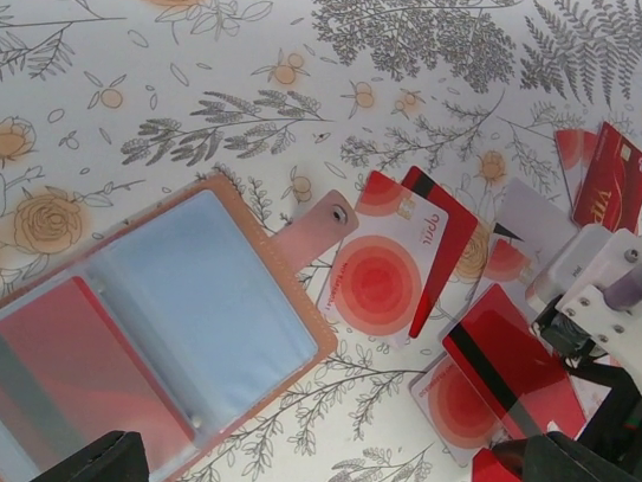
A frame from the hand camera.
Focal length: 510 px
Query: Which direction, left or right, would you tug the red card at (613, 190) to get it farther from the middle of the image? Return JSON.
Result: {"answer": "right"}
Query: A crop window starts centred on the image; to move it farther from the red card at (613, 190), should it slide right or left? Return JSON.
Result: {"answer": "left"}
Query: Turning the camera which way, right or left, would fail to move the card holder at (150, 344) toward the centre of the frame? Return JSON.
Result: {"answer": "right"}
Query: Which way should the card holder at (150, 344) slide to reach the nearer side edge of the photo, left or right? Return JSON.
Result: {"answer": "left"}
